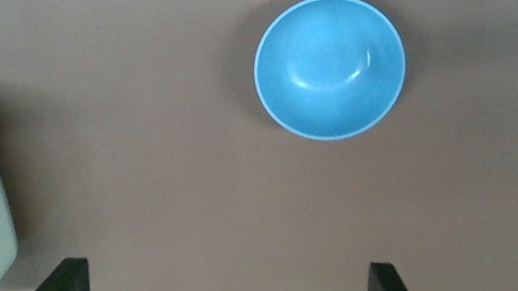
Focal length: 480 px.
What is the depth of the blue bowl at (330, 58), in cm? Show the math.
Actual span ≈ 13.5 cm
Edges: (254, 67), (404, 67)
Span in pixels = 404 - 254 = 150 px
Distance = focal length · actual span / span in pixels = 480 · 13.5 / 150 = 43.2 cm
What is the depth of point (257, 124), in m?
0.508
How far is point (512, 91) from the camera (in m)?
0.483
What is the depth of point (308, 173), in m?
0.528
